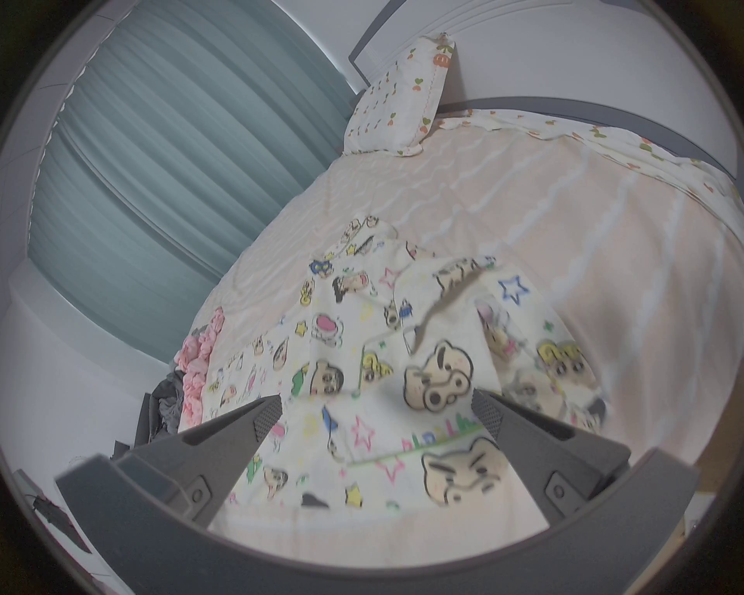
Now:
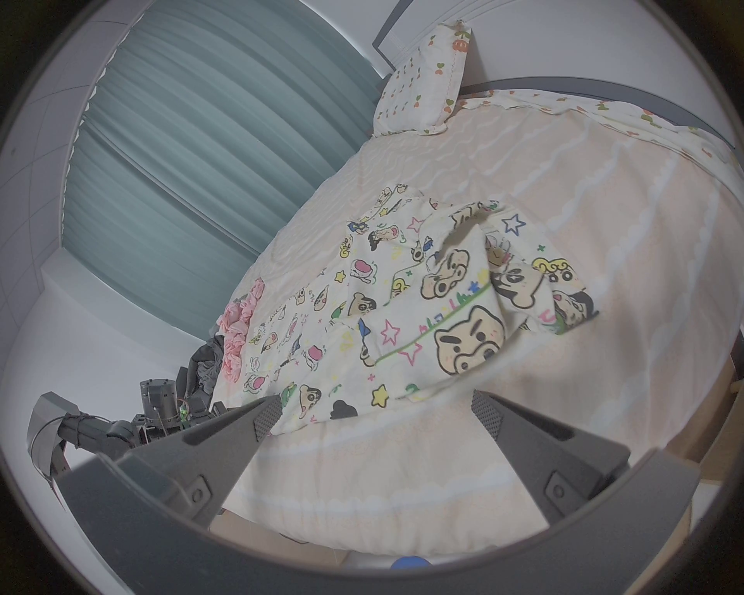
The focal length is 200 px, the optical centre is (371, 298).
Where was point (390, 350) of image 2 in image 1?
[365, 457]
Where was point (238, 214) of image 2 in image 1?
[202, 232]
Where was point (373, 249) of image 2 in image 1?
[339, 301]
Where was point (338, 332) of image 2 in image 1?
[300, 412]
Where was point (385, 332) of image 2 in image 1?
[356, 429]
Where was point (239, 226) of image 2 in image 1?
[202, 245]
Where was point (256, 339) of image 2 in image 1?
[215, 386]
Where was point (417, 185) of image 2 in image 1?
[390, 219]
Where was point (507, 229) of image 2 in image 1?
[505, 295]
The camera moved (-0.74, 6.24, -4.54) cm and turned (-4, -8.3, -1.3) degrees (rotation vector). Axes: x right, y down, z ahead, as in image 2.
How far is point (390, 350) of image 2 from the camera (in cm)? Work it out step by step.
Match in image 1: (365, 457)
Lens distortion: too large to triangulate
Depth ≈ 17.8 cm
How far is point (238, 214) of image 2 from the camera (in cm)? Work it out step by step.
Match in image 1: (202, 232)
Lens distortion: too large to triangulate
Depth ≈ 135.0 cm
